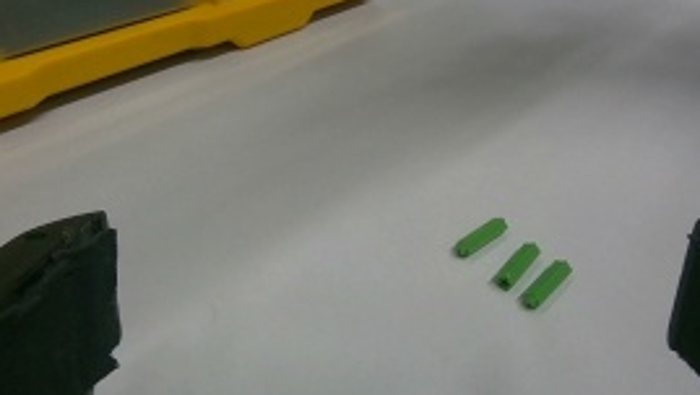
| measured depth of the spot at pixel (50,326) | 65 mm |
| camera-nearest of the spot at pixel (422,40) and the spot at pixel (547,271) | the spot at pixel (547,271) |
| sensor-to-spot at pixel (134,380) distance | 153 mm |
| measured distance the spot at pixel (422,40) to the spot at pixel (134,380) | 270 mm |
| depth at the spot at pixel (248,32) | 311 mm |
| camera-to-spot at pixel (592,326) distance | 189 mm |
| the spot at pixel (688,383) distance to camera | 176 mm |
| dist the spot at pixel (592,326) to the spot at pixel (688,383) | 32 mm |
